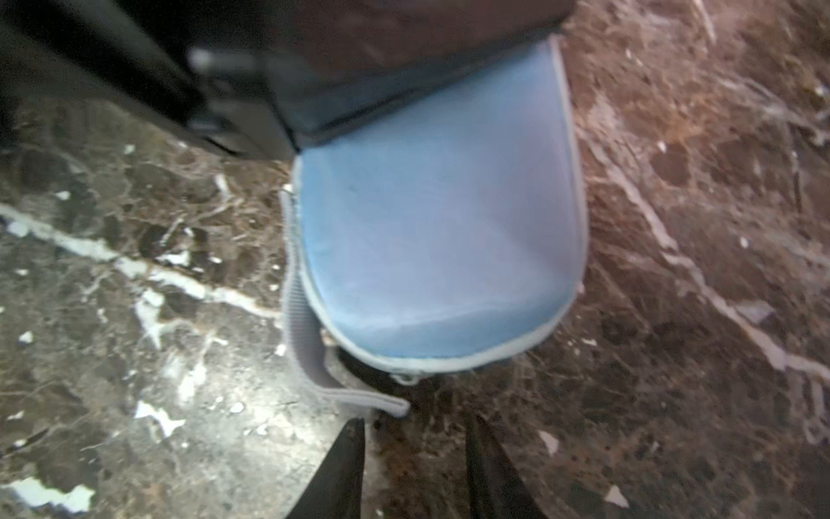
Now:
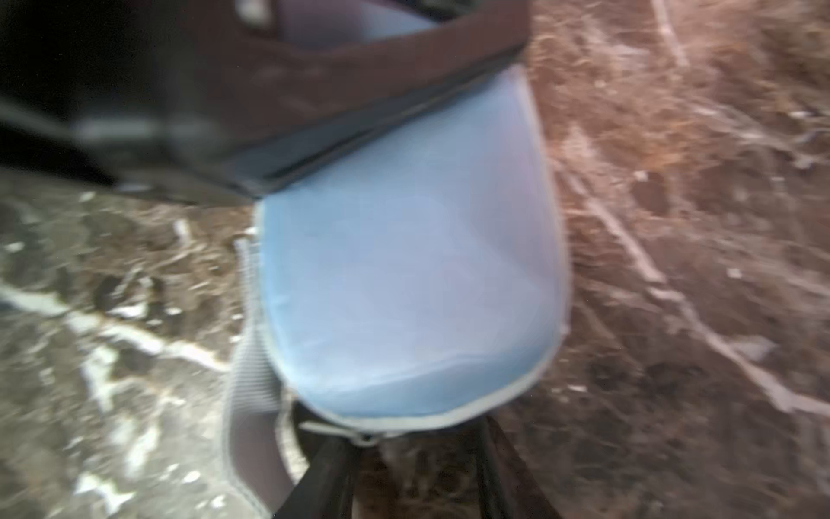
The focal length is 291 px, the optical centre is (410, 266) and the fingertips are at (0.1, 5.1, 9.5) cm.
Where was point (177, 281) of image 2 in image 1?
[219, 232]
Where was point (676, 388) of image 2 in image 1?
[681, 345]
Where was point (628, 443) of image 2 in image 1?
[633, 392]
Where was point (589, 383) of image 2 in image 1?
[600, 338]
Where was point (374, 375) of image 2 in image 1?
[406, 316]
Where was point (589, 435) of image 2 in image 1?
[598, 384]
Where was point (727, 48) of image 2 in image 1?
[756, 21]
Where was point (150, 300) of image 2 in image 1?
[193, 249]
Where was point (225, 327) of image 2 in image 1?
[264, 276]
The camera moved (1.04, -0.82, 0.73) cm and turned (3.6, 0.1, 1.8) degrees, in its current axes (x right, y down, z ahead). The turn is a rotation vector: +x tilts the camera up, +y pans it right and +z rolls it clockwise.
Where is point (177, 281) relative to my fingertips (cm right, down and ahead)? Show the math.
Match in image 1: (219, 232)
Lens distortion: small
Without the rotation = (219, 232) rotated by (-3.6, -0.1, -1.8) degrees = (218, 256)
Parallax in x = 218 − 177 = 41 px
Pixels from centre = 218 − 410 = -192 px
Depth = (focal length × move right − pixels from centre × move ahead) / parallax = (291 × 1.04 − (-192) × 0.73) / 41 = (302.64 − (-140.16)) / 41 = 442.8 / 41 = 10.8 cm
Right of the camera = (x − centre x) × depth / focal length = (177 − 410) × 10.8 / 291 = -8.6 cm
Down from the camera = (y − centre y) × depth / focal length = (281 − 266) × 10.8 / 291 = 0.6 cm
From the fingertips = (right, down, depth) − fingertips = (-8.6, 0.6, 10.8) − (0.1, 5.1, 9.5) = (-8.7, -4.5, 1.3) cm
Between the fingers? no
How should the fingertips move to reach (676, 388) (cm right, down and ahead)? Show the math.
Match in image 1: (681, 345)
Lens distortion: small
Without the rotation = (681, 345) rotated by (-3.6, -0.1, -1.8) degrees = (688, 356)
Parallax in y = 356 − 388 = -32 px
Pixels from centre = 356 − 266 = 90 px
Depth = (focal length × move down − pixels from centre × move ahead) / parallax = (291 × (-0.82) − 90 × 0.73) / (-32) = (-238.62 − 65.7) / (-32) = -304.32 / (-32) = 9.5 cm
Right of the camera ≈ 8.7 cm
Down from the camera ≈ 3.7 cm
From the fingertips = (right, down, depth) − fingertips = (8.7, 3.7, 9.5) − (0.1, 5.1, 9.5) = (8.6, -1.4, 0.0) cm
Between the fingers? no
